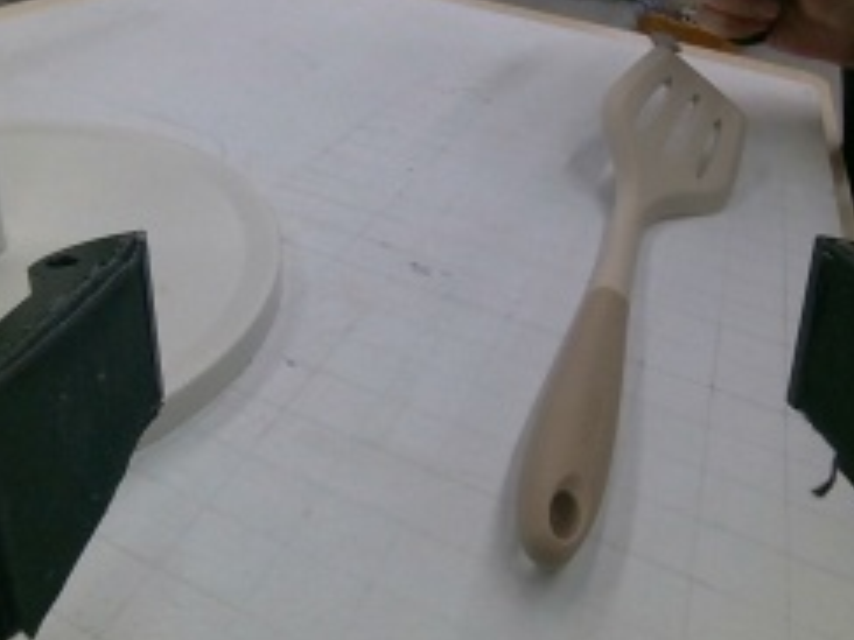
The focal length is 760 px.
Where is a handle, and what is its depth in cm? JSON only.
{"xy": [575, 414], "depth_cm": 21.2}
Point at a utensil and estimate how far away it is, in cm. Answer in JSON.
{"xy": [673, 124], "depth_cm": 38.1}
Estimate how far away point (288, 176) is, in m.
0.347
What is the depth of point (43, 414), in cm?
6.9
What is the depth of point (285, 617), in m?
0.171
